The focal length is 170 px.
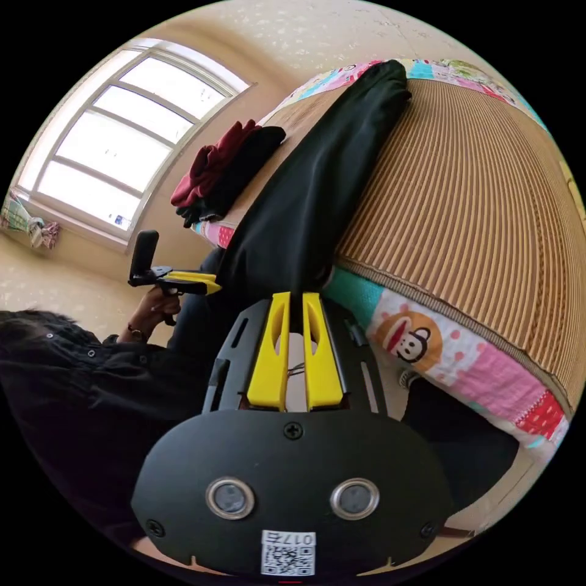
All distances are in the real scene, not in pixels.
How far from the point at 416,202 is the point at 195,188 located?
1.692 ft

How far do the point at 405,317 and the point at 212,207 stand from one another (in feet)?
1.73

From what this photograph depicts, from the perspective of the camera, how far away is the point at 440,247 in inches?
5.23

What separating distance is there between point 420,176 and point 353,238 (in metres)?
0.14

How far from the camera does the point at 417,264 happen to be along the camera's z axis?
0.14m

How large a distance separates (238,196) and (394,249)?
46.7cm

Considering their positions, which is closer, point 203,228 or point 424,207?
point 424,207

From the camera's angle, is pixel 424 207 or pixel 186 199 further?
pixel 186 199

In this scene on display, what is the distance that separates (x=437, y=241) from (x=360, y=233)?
0.09 meters

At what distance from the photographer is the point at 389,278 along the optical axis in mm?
161

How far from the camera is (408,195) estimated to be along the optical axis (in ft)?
0.53

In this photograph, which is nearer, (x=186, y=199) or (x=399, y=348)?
(x=399, y=348)

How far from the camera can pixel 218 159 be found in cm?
34.4

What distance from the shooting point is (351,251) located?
19.2cm

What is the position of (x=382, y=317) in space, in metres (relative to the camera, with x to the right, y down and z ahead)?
(0.093, 0.018, 0.165)

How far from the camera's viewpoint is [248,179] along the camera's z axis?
42.3cm

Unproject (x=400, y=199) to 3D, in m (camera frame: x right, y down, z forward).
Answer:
(0.133, -0.124, 0.167)

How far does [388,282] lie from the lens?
0.531 feet

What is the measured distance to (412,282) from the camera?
0.479 feet

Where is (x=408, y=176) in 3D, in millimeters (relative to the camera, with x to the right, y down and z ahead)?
(155, -167, 165)

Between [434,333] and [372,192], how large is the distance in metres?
0.19
